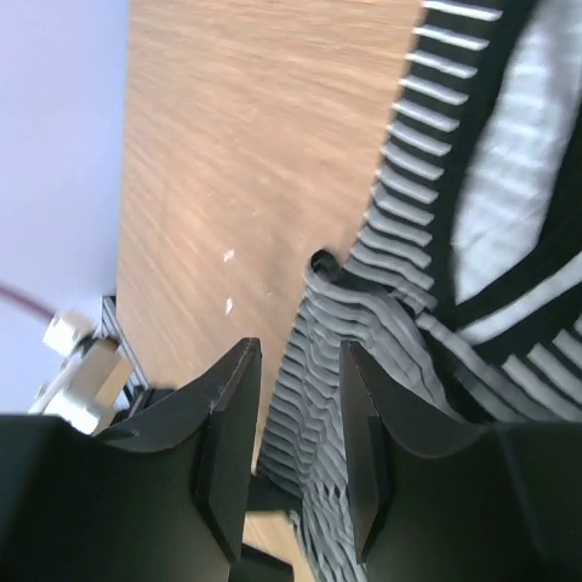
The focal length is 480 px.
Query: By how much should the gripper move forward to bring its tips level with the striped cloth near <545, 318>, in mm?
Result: 22 millimetres along the approach axis.
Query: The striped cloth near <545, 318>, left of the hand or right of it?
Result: Easy: right.
